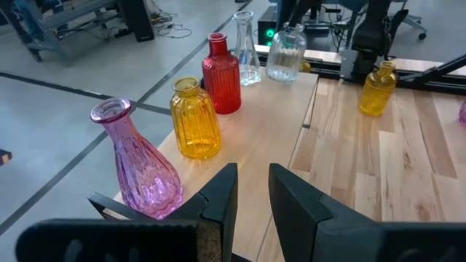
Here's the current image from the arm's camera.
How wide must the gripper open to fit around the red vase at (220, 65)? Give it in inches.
I'd say 2.2 inches.
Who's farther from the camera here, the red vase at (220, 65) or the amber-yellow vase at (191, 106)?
The red vase.
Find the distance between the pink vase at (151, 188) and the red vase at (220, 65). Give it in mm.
I get 206 millimetres.
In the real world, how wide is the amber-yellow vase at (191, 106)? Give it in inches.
2.2 inches or so.
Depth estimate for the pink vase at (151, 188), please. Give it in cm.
Depth: 24.9 centimetres.
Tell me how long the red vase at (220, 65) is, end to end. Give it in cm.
It measures roughly 13.0 centimetres.
